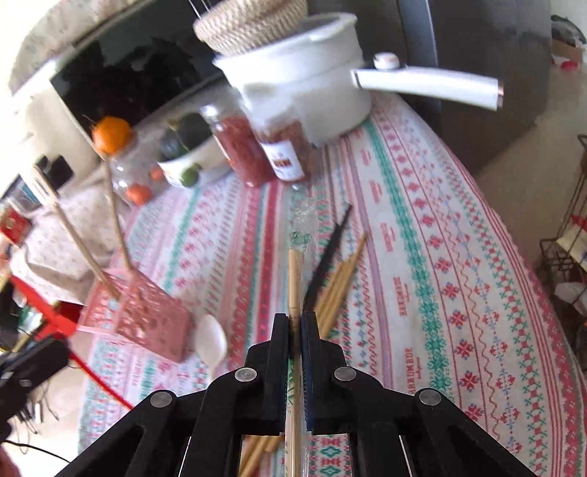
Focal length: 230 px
1. Which is more close to camera, the spot at pixel (69, 185) or the spot at pixel (319, 232)? Use a full sentence.
When the spot at pixel (69, 185) and the spot at pixel (319, 232) are compared by distance to the camera, the closer is the spot at pixel (319, 232).
2. Please report the distance between the lens and the spot at pixel (238, 137). Use a full sentence.
From where the picture was taken, the spot at pixel (238, 137) is about 33.9 centimeters away.
3. At what distance from the camera does the spot at pixel (165, 100) appear? Use a full sentence.
Along the camera's viewing axis, the spot at pixel (165, 100) is 49.1 centimeters out.
